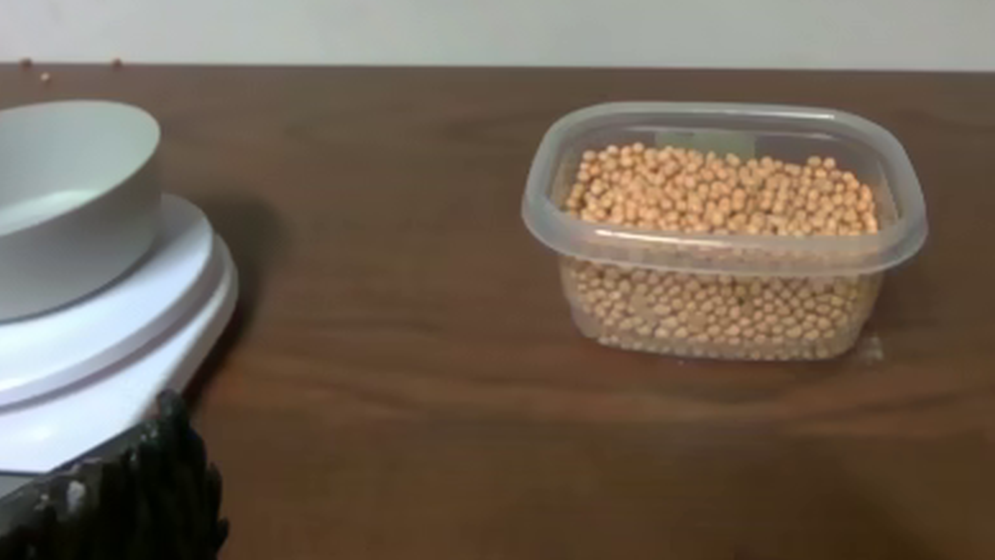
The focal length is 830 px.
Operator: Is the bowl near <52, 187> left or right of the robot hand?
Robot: From what I can see, left.
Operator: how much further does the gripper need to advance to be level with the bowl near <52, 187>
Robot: The bowl near <52, 187>: 28.0 cm.
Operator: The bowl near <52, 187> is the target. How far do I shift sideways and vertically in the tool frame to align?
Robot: It's 26.4 cm left and 9.5 cm down in the gripper's frame.
